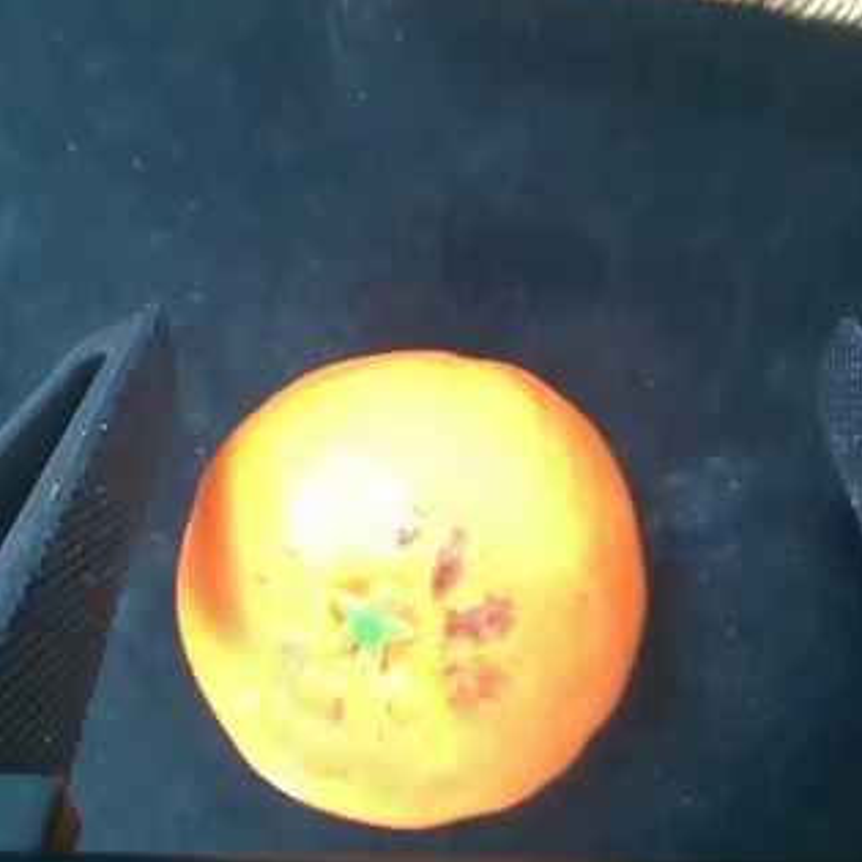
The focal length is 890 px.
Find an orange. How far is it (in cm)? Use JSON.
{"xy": [414, 584], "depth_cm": 11.0}
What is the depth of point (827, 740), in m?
0.17
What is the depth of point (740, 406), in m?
0.17
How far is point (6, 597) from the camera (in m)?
0.08
